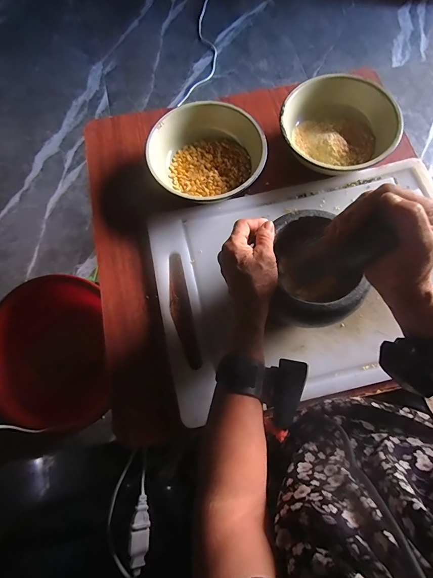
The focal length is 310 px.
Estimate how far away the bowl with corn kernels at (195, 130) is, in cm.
51.9
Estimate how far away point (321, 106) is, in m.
0.504
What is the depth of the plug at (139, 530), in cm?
40.0
